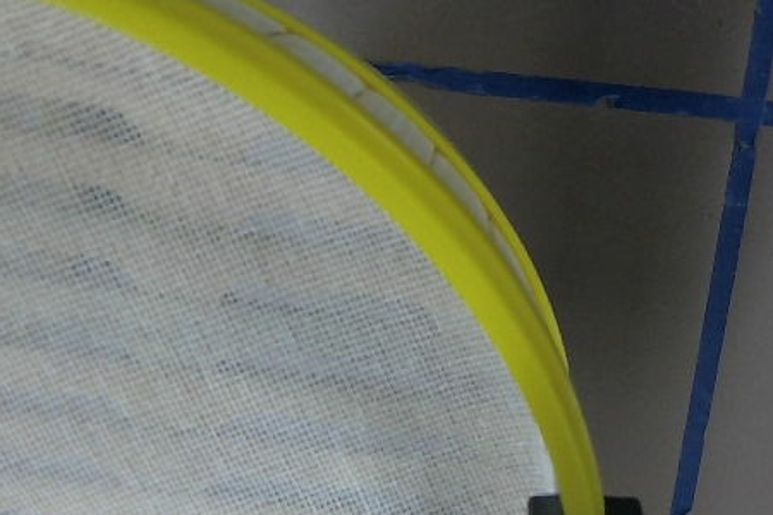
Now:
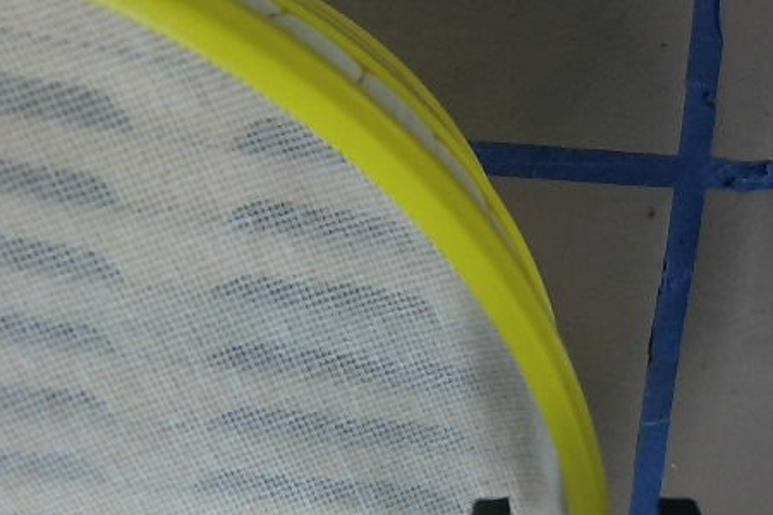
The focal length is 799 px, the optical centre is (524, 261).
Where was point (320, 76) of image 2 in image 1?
moved
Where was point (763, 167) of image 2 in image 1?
hidden
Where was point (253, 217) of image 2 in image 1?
moved
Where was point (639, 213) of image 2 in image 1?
hidden
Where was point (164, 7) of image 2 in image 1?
moved
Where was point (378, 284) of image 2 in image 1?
moved
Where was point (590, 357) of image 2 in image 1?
hidden
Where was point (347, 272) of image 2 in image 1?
moved
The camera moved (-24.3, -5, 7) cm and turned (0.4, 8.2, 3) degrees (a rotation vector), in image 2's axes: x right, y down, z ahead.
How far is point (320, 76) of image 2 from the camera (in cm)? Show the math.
Same point in image 1: it moved, so can't triangulate
Depth by eye ≈ 10.9 cm
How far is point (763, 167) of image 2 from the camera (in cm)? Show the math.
Same point in image 1: hidden, so can't triangulate
Depth by eye ≈ 24.4 cm
